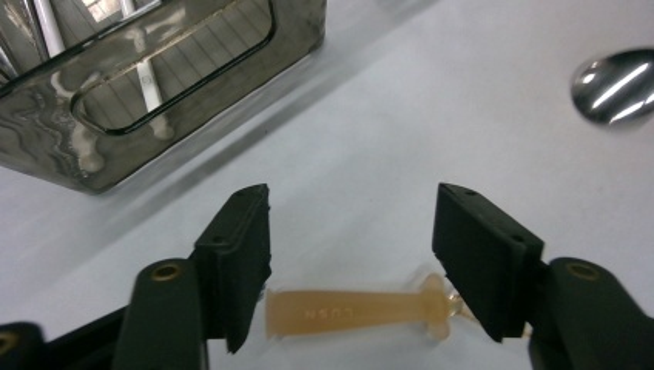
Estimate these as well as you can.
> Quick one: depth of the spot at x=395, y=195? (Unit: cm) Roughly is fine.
17
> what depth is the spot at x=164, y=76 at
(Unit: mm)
178
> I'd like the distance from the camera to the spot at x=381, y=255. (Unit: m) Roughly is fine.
0.16
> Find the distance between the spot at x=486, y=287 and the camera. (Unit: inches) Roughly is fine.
3
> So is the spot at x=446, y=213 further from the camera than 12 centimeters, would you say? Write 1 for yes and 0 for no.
0
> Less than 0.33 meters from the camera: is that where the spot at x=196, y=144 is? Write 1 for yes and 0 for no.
1
